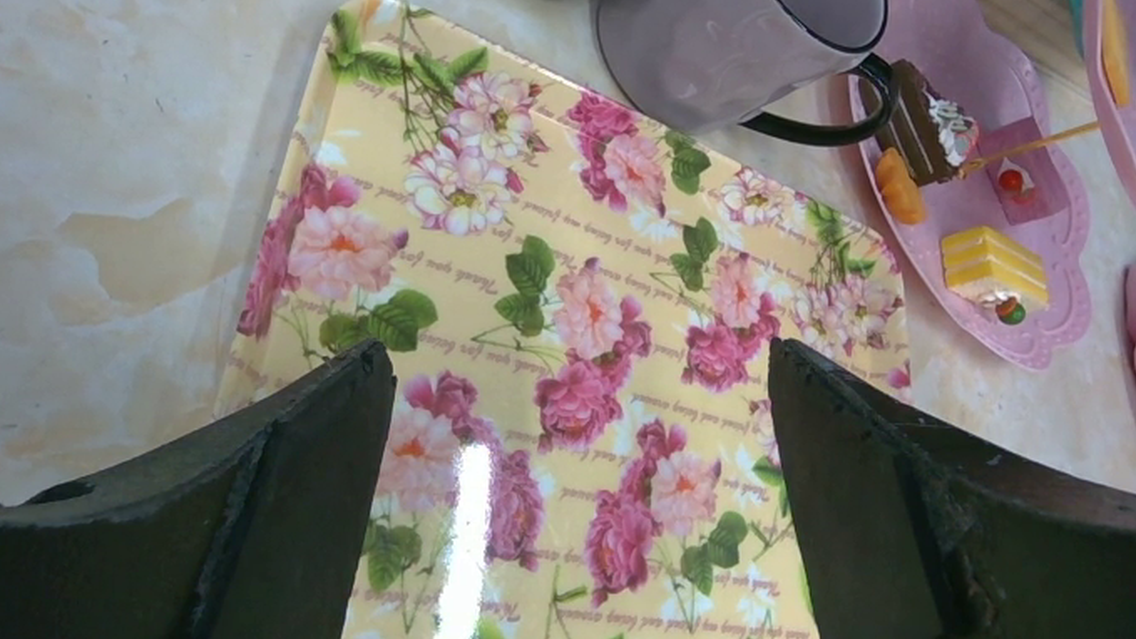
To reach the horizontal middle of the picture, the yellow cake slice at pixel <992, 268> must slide left.
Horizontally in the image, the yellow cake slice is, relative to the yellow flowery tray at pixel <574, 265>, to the right.
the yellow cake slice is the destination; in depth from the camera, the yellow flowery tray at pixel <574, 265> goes farther
